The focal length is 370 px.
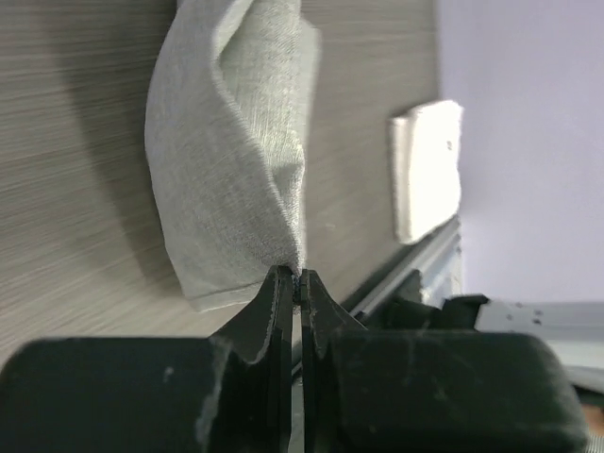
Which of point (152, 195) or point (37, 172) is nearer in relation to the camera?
point (37, 172)

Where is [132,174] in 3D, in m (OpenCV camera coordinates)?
(-0.111, -0.036, 0.241)

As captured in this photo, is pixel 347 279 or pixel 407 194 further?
pixel 407 194

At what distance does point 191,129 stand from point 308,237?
22.5 centimetres

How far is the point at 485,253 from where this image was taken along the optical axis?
2.421ft

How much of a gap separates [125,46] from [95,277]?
146 millimetres

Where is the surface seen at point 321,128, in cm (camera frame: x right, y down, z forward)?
(1.9, -10.4, 38.7)

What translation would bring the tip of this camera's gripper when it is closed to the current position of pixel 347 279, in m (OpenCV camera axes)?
(0.058, 0.044, 0.303)

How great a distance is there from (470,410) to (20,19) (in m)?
0.257

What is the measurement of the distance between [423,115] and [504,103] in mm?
209

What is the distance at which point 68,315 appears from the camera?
22.0cm

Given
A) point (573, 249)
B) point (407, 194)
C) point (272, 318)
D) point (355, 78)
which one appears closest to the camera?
point (272, 318)

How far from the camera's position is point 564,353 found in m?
0.342

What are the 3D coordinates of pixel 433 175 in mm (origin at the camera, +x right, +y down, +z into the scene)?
(193, -79, 547)

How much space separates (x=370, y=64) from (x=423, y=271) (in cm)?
34.6

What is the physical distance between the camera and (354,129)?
0.435 meters

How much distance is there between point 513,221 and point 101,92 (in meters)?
0.691

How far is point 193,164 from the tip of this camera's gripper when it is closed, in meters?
0.077

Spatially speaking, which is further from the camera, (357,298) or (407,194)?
(407,194)

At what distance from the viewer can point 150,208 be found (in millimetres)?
253

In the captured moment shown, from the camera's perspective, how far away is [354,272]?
462 millimetres

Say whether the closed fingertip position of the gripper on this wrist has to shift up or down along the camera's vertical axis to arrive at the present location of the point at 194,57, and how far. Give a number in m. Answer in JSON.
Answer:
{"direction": "up", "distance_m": 0.098}

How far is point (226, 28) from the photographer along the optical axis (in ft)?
0.597

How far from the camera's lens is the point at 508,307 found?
414 mm

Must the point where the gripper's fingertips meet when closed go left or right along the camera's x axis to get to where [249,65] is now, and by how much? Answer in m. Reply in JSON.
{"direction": "left", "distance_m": 0.026}

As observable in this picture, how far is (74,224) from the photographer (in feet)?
0.713

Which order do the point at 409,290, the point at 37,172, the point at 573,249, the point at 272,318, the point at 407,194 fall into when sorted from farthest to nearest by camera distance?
the point at 573,249
the point at 409,290
the point at 407,194
the point at 37,172
the point at 272,318
